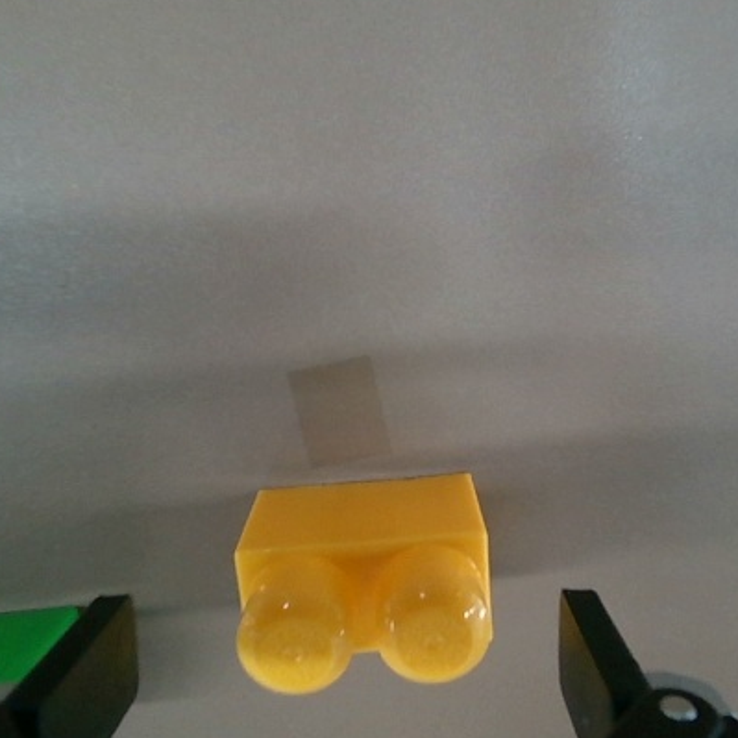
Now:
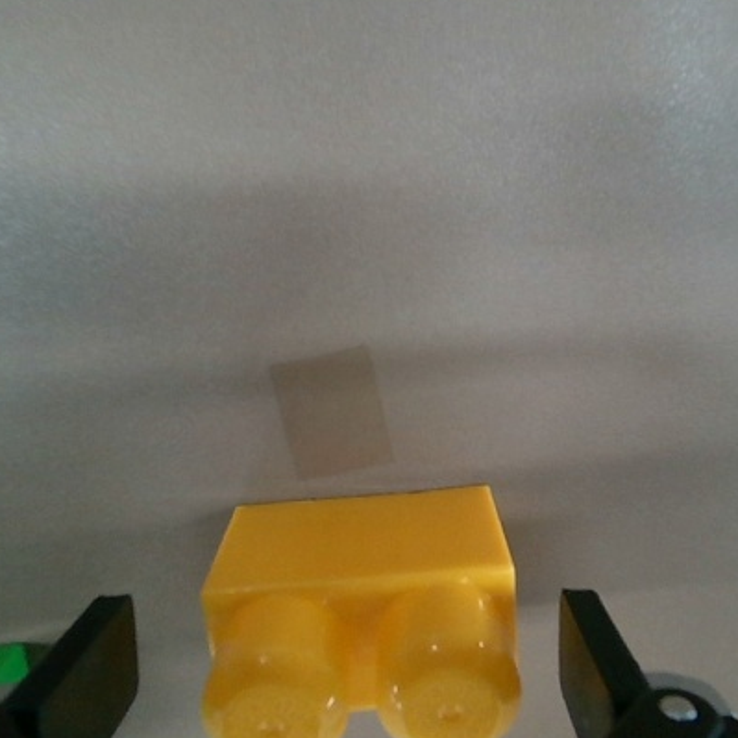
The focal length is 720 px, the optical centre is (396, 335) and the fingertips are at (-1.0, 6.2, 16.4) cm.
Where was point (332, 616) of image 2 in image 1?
[340, 570]
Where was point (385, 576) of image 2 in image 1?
[384, 540]
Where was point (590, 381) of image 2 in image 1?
[555, 385]
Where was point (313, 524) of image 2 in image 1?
[324, 502]
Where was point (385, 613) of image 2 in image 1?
[383, 569]
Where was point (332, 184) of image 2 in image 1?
[340, 223]
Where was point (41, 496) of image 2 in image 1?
[96, 480]
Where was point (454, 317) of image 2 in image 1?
[441, 332]
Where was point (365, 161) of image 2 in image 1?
[366, 204]
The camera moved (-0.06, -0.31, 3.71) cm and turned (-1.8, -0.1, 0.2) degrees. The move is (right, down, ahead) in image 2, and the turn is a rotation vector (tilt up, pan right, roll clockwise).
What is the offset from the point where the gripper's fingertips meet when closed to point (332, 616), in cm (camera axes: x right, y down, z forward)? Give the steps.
In image 1: (340, 570)
Lens distortion: small
Without the rotation = (340, 570) rotated by (1.8, 0.1, -0.2) degrees = (343, 545)
Disparity in y = 545 − 616 = -71 px
Pixels from centre = 545 − 335 = 210 px
Depth = (focal length × move down − pixels from centre × move ahead) / disparity = (720 × (-0.31) − 210 × 3.71) / (-71) = (-223.2 − 779.1) / (-71) = -1002.3 / (-71) = 14.1 cm
Right of the camera = (x − centre x) × depth / focal length = (332 − 396) × 14.1 / 720 = -1.3 cm
Down from the camera = (y − centre y) × depth / focal length = (616 − 335) × 14.1 / 720 = 5.5 cm
Offset = (right, down, depth) − fingertips = (-1.3, 5.5, 14.1) − (-1.0, 6.2, 16.4) = (-0.3, -0.7, -2.3) cm
Between the fingers? yes
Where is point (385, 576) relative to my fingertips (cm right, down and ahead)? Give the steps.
In image 1: (384, 540)
Lens distortion: small
Without the rotation = (384, 540) rotated by (1.8, 0.1, -0.2) degrees = (386, 516)
Disparity in y = 516 − 576 = -60 px
Pixels from centre = 516 − 335 = 181 px
Depth = (focal length × move down − pixels from centre × move ahead) / disparity = (720 × (-0.31) − 181 × 3.71) / (-60) = (-223.2 − 671.51) / (-60) = -894.71 / (-60) = 14.9 cm
Right of the camera = (x − centre x) × depth / focal length = (385 − 396) × 14.9 / 720 = -0.2 cm
Down from the camera = (y − centre y) × depth / focal length = (576 − 335) × 14.9 / 720 = 5.0 cm
Offset = (right, down, depth) − fingertips = (-0.2, 5.0, 14.9) − (-1.0, 6.2, 16.4) = (0.8, -1.2, -1.5) cm
Between the fingers? maybe
